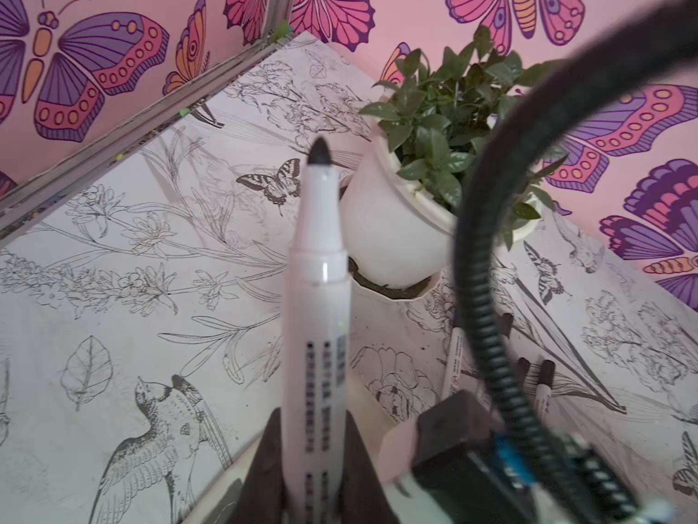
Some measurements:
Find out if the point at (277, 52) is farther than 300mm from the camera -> Yes.
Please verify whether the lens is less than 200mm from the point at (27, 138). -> No.
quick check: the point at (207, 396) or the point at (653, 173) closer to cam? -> The point at (207, 396).
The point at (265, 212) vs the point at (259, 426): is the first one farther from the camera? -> Yes.
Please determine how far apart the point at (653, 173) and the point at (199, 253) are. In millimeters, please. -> 649mm.
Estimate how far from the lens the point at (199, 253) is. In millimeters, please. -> 289mm.
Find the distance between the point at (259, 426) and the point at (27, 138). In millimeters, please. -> 340mm.
